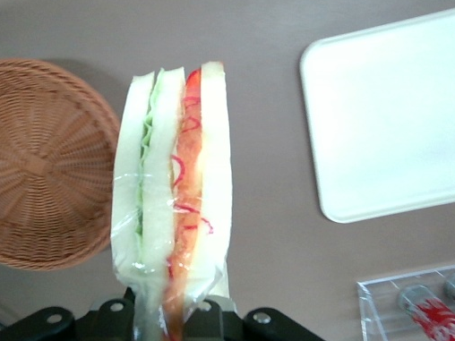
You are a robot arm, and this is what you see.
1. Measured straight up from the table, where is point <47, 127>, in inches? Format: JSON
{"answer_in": 0.7}
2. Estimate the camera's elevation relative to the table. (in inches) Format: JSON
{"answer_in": 19.4}
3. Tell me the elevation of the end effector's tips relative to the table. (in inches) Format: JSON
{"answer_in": 13.7}
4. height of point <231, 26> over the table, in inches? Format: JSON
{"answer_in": 0.0}
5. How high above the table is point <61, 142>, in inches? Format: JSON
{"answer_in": 0.7}
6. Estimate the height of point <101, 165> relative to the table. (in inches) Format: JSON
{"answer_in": 0.6}
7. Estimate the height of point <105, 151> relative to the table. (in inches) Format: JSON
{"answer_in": 0.7}
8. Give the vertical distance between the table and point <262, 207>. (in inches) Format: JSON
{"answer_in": 0.0}
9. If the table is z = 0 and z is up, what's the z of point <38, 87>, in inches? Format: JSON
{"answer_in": 0.8}
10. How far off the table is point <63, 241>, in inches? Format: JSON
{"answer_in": 1.1}
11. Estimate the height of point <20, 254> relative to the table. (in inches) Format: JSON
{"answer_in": 1.8}
